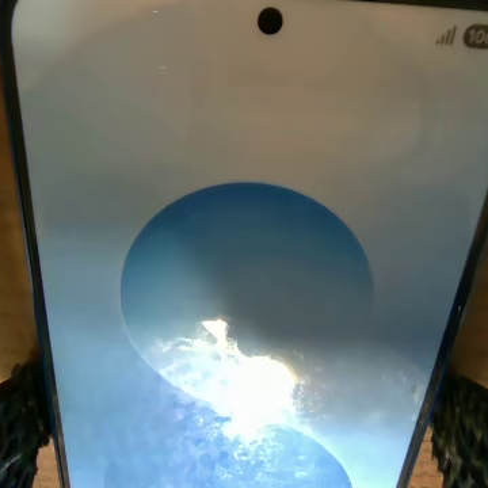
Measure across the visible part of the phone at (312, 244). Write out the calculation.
Actual size ≈ 7.5 cm
Edges: (29, 244), (481, 244)
Size in the image = 481 − 29 = 452 px
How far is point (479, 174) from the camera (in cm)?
6.7
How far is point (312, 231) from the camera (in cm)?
7.1
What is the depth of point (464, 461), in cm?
8.4
